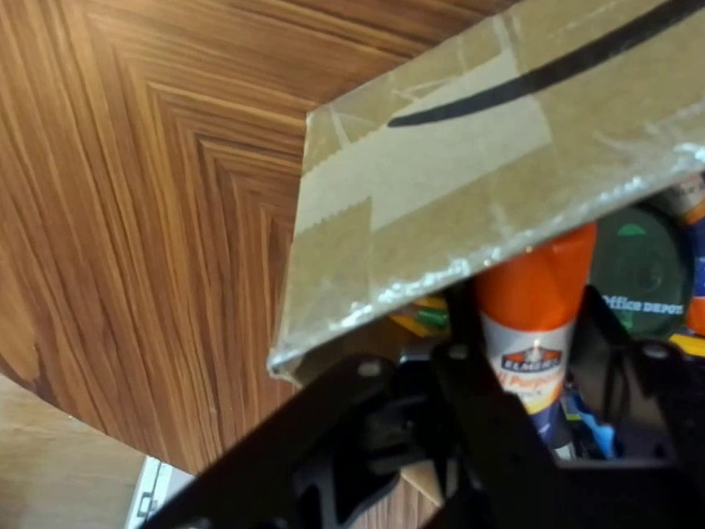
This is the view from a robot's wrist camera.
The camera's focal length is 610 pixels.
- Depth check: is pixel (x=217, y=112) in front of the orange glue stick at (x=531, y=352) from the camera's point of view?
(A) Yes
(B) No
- (B) No
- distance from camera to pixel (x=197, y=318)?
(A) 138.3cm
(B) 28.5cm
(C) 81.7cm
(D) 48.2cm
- (B) 28.5cm
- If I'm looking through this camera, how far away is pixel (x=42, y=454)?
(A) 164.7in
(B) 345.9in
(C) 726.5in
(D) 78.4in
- (D) 78.4in
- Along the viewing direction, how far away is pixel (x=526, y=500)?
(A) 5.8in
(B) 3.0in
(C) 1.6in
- (B) 3.0in
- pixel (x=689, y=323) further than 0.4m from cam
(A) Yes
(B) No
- (B) No
